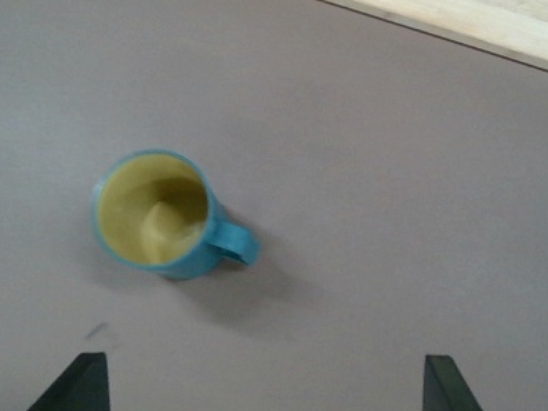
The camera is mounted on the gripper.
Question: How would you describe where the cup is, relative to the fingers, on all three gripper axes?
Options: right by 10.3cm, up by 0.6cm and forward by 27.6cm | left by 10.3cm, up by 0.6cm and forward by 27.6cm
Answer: left by 10.3cm, up by 0.6cm and forward by 27.6cm

